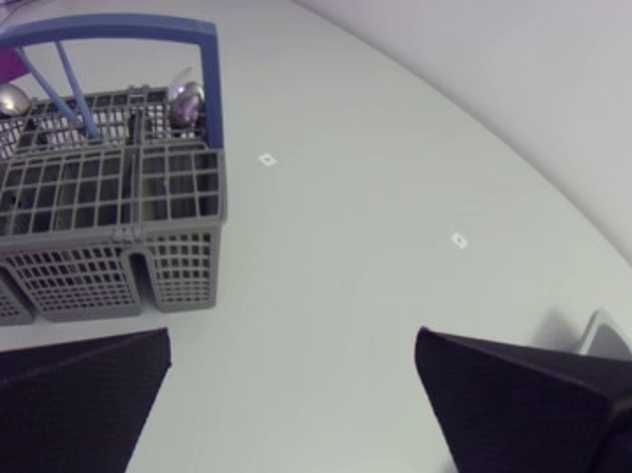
**Question:** Distance from camera to point <60, 303> minus distance to point <71, 20>: what is it?
A) 0.053 meters
B) 0.091 meters
**Answer:** B

**Question:** Distance from camera to point <365, 218> minus distance to point <178, 465>: what is it?
A) 0.180 meters
B) 0.373 meters
**Answer:** A

**Question:** Distance from camera to point <382, 220> minus distance to point <210, 468>: what is it?
A) 0.180 meters
B) 0.345 meters
C) 0.094 meters
**Answer:** A

**Question:** please estimate depth for the basket seen at <85, 220>
A) 0.113 meters
B) 0.060 meters
C) 0.213 meters
**Answer:** C

**Question:** Report the depth value at point <60, 183>.
A) 0.153 meters
B) 0.306 meters
C) 0.216 meters
D) 0.434 meters
**Answer:** C

**Question:** Distance between the basket seen at <85, 220> and point <60, 183> please
A) 0.034 meters
B) 0.018 meters
C) 0.123 meters
D) 0.065 meters
**Answer:** A

**Question:** How far from point <210, 468> is point <71, 20>?
A) 0.477 meters
B) 0.301 meters
**Answer:** B

